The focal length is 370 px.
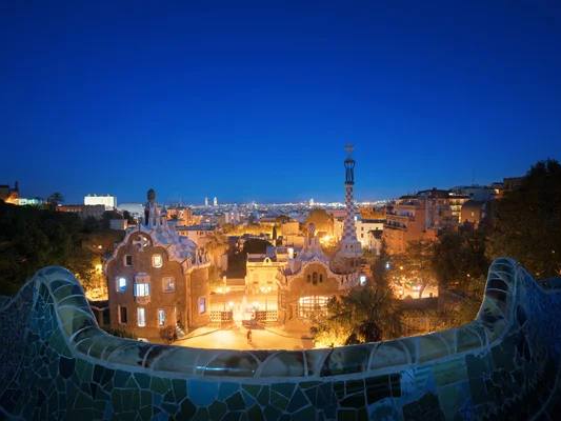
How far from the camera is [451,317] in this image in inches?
622

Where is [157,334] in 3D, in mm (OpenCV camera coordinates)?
(-6911, 6947, 20834)

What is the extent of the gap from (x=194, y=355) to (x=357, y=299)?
454 inches

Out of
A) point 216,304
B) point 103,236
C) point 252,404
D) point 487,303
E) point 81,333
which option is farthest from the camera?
point 103,236

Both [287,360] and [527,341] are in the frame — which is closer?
[287,360]

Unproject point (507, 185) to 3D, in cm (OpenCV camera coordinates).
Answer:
(2707, -293, 4418)

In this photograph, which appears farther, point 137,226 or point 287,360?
point 137,226

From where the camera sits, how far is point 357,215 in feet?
236

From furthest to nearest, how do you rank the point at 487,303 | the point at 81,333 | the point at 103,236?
the point at 103,236, the point at 487,303, the point at 81,333

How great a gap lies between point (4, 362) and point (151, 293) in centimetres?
1674

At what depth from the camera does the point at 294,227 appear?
210 feet

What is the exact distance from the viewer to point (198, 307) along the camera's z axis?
22.3m

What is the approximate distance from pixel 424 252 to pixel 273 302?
1157cm

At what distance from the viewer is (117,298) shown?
20.9 meters

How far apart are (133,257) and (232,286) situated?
1288 cm

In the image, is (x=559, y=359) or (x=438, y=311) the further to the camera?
(x=438, y=311)

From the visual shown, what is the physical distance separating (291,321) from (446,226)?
19.4m

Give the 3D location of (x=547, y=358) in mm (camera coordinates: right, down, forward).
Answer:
(3459, 1916, 4799)

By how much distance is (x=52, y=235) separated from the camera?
1897 centimetres

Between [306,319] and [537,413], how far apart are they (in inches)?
709

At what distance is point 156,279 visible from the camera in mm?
20789

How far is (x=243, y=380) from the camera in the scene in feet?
10.4

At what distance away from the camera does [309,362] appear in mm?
3218
